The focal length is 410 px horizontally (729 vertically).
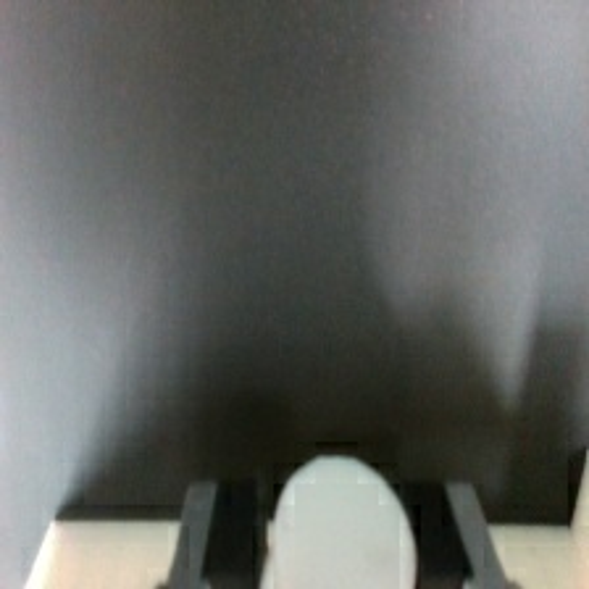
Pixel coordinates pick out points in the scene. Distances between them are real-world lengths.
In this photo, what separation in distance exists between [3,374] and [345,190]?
0.239 feet

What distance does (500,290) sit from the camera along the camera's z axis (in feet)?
0.278

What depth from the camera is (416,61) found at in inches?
2.90

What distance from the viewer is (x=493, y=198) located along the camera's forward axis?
0.080m

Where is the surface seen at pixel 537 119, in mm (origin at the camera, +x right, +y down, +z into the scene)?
(44, -18, 77)

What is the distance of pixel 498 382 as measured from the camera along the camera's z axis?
90mm

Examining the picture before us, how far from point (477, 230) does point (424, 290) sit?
12 mm

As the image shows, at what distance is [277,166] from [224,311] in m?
0.020

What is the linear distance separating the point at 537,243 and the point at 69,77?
0.292 feet

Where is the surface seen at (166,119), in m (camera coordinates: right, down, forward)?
(-0.024, -0.017, 0.074)

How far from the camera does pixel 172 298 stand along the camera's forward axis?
0.271ft

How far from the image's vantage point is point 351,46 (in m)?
0.073

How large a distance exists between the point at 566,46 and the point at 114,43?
0.079m

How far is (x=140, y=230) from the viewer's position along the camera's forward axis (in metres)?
0.079

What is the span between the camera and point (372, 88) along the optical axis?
0.244 ft

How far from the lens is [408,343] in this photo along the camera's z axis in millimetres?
87

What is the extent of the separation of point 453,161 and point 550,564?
0.170ft

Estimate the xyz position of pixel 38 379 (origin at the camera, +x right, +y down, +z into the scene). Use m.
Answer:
(-0.054, 0.010, 0.086)
